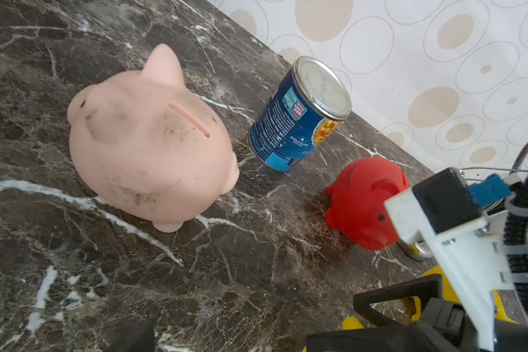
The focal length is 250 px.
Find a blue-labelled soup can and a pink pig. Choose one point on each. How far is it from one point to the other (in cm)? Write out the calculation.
Blue-labelled soup can: at (309, 105), depth ≈ 26.8 cm
Pink pig: at (151, 151), depth ≈ 16.0 cm
Offset in the image plane ≈ 12.9 cm
Depth offset = 26.8 - 16.0 = 10.8 cm
Total distance = √(offset in the image plane² + depth offset²) = √(12.9² + 10.8²) = 16.8 cm
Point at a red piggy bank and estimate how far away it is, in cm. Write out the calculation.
Pixel: (372, 179)
Opposite edges: (357, 243), (374, 157)
Span in pixels = √((374 - 357)² + (243 - 157)²) = 88 px
True span ≈ 10.8 cm
Depth = focal length · true span / span in pixels = 250 · 10.8 / 88 = 30.7 cm
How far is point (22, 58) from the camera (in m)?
0.230
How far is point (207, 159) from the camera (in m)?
0.180
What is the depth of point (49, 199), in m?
0.197
